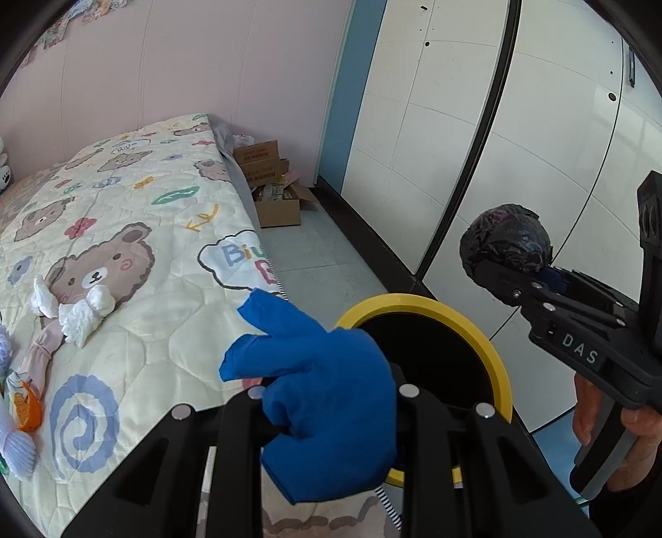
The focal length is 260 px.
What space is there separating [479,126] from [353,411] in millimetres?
862

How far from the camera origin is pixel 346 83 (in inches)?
45.27

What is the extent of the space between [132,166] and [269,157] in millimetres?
829

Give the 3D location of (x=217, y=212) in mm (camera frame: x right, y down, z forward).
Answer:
(-198, -121, 399)

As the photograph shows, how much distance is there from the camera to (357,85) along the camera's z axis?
1067mm

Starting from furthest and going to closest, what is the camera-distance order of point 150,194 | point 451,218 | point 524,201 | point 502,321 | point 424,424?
point 451,218 → point 502,321 → point 524,201 → point 150,194 → point 424,424

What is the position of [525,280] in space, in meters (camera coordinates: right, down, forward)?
(0.114, -0.001, 0.118)

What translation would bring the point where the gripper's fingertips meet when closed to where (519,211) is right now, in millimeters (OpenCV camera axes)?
(133, -84, 8)

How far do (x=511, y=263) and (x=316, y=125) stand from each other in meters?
1.692

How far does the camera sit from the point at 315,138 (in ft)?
4.995

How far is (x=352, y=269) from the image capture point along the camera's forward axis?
1.281 metres

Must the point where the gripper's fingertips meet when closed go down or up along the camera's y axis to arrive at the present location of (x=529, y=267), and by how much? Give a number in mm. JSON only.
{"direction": "up", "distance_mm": 43}

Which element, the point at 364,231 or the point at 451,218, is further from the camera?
the point at 364,231

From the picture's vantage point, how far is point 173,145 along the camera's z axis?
73.3 centimetres

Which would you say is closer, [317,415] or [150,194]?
[317,415]

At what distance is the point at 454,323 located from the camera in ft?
1.181

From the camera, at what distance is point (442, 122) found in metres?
0.705

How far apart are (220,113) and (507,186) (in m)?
1.494

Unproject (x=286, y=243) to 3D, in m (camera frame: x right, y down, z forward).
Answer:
(-0.243, -0.206, 1.345)

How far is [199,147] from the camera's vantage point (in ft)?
2.312

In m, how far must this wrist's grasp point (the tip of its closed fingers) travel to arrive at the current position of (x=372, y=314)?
0.222

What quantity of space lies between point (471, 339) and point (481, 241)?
10.19 inches

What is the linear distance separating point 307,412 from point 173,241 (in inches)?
13.94

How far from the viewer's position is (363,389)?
78mm

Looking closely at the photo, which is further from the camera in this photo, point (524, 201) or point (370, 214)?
point (370, 214)

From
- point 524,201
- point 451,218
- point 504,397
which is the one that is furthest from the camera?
point 451,218

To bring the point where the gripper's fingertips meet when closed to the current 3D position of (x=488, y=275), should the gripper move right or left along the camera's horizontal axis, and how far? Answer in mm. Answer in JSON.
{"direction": "right", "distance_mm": 101}
